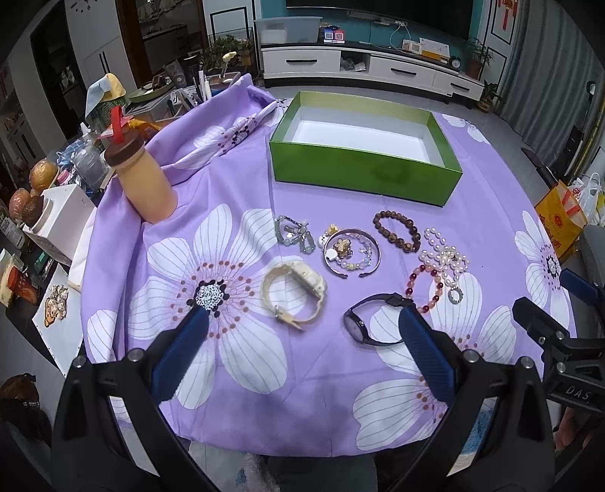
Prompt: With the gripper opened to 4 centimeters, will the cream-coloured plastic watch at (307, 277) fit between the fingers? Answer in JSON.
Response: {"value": false}

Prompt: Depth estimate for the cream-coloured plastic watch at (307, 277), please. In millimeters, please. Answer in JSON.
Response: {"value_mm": 219}

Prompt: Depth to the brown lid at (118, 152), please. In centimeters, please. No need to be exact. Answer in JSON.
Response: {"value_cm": 20}

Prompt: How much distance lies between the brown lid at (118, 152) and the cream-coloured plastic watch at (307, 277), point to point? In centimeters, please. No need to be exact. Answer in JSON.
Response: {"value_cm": 27}

